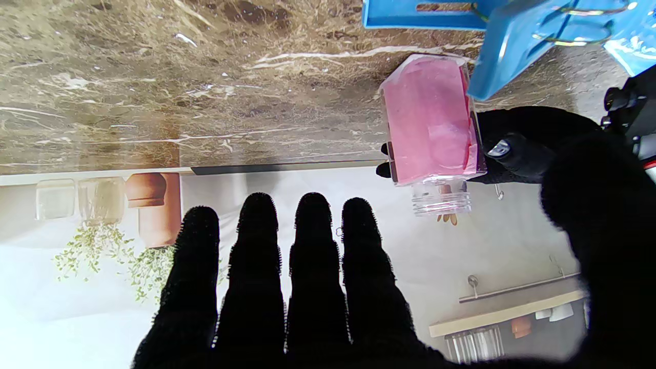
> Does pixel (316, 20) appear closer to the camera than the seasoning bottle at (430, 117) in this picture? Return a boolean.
True
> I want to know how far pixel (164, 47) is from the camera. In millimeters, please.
194
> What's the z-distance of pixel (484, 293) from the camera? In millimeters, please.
778
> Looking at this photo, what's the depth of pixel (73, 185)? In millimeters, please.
563
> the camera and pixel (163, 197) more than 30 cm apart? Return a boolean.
True
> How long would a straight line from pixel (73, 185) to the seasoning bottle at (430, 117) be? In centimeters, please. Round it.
68
